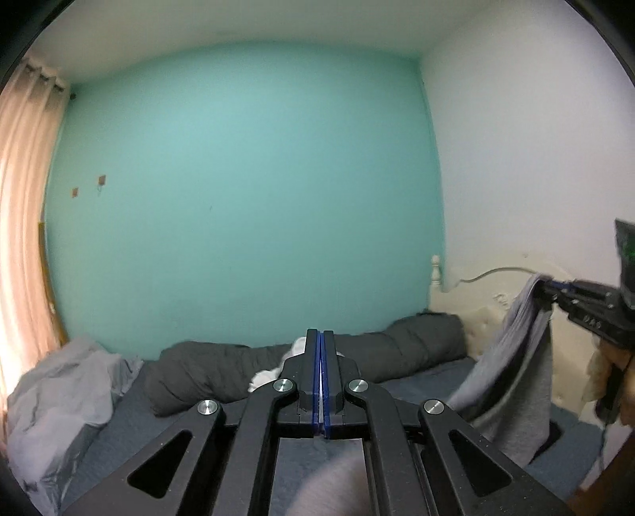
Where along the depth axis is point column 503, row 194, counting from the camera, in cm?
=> It's about 95.8 cm away.
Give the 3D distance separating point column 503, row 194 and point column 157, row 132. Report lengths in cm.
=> Looks like 194.1 cm.
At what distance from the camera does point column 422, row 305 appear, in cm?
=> It's roughly 155.9 cm from the lens.
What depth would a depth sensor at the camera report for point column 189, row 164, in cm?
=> Somewhere near 111.2 cm.
